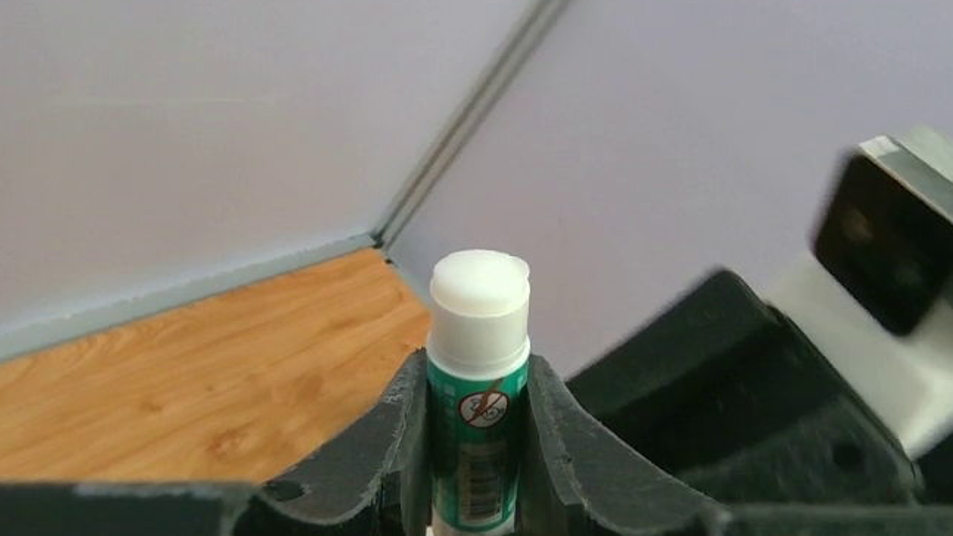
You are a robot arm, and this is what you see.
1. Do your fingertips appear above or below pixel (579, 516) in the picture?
Above.
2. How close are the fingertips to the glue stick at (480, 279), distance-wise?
Approx. 0.046 meters.
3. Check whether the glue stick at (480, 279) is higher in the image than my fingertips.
Yes.
